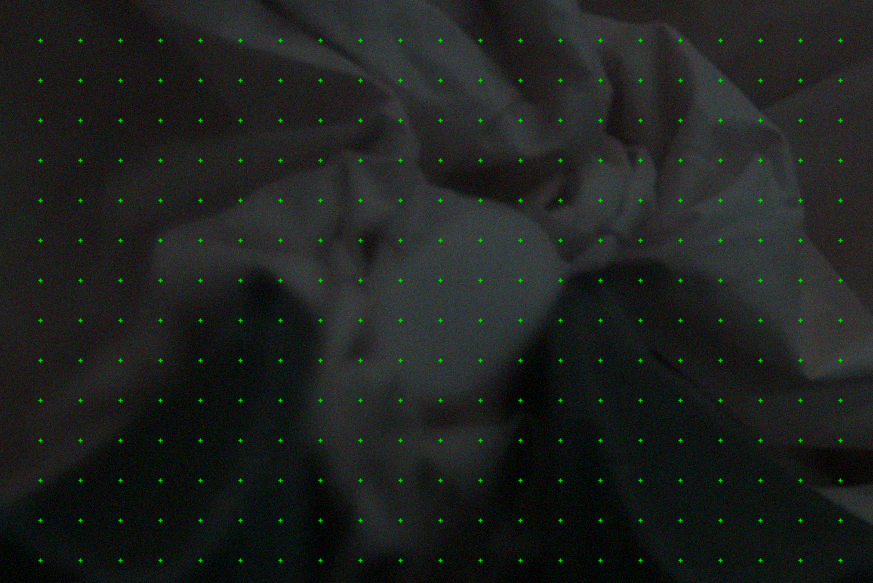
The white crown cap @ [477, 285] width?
1.5 cm
